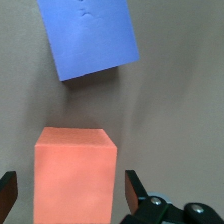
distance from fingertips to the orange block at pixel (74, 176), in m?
The gap is 0.021 m.

